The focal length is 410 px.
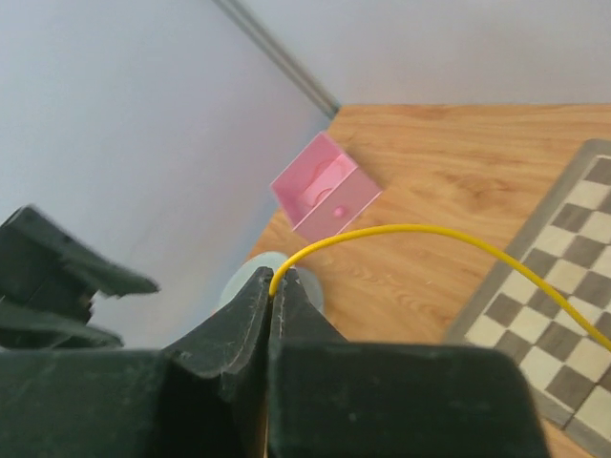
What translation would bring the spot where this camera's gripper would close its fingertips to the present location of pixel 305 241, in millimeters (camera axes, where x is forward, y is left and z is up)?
(622, -11, -7)

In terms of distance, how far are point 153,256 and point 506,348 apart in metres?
0.642

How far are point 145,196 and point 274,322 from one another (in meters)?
0.749

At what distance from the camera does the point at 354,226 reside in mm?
705

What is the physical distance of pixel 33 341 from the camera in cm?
27.7

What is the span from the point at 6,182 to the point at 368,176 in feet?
1.946

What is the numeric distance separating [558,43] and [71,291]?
56.5cm

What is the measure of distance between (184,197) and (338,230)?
1.060ft

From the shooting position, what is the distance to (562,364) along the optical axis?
15.31 inches

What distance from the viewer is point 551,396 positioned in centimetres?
38.3

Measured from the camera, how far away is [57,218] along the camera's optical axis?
27.51 inches

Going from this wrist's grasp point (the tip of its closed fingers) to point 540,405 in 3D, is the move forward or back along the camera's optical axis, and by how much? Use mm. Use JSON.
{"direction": "forward", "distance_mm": 234}

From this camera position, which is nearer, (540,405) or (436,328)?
(540,405)

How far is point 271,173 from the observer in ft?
2.993

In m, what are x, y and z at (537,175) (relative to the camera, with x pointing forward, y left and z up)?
(0.528, -0.292, 0.068)

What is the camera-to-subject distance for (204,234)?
0.858m

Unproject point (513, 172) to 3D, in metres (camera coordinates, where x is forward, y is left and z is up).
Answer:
(0.553, -0.275, 0.076)

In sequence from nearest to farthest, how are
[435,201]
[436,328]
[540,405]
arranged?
[540,405]
[436,328]
[435,201]

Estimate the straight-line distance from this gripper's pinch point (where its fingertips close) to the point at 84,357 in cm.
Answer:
11.6

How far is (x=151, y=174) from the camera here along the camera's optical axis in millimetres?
770

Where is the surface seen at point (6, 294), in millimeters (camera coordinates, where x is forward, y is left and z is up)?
(288, 219, -48)

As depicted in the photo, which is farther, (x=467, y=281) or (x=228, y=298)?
(x=228, y=298)

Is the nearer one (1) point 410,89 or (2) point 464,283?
(2) point 464,283

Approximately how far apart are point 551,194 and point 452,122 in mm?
236

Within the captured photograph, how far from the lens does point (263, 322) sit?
3.64 inches

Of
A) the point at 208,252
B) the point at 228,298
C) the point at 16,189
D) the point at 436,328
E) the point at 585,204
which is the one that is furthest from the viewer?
the point at 208,252

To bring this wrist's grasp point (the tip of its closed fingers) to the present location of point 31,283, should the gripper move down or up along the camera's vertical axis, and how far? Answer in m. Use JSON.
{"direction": "down", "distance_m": 0.025}
